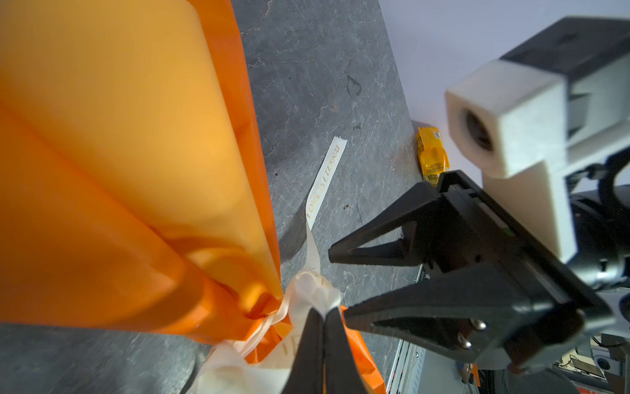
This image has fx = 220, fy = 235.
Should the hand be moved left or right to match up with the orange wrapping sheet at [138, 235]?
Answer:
Left.
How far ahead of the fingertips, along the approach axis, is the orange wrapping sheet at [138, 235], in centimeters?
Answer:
Roughly 0.6 cm.
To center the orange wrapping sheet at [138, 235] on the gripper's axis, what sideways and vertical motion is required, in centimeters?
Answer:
6.6 cm to the left / 3.8 cm up.
